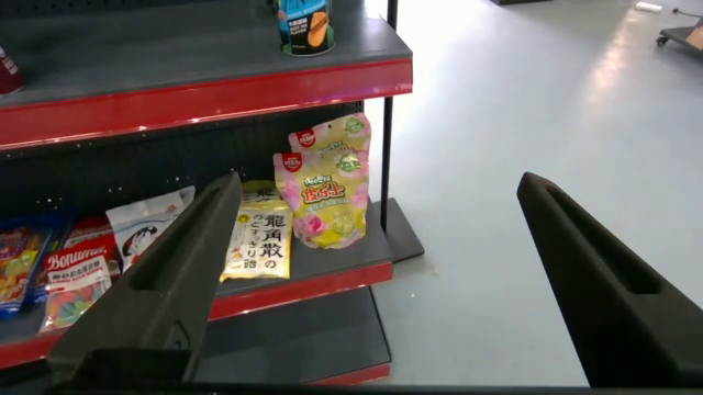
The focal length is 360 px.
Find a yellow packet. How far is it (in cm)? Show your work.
Pixel: (321, 177)
Edge pixels: (285, 199), (367, 199)
Apparent size = 367 − 285 = 82 px
True size ≈ 15.6 cm
Distance from the camera = focal length × true size / apparent size = 360 × 15.6 / 82 = 68.5 cm
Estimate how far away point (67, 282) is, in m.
0.664
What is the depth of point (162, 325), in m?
0.073
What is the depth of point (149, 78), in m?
0.386
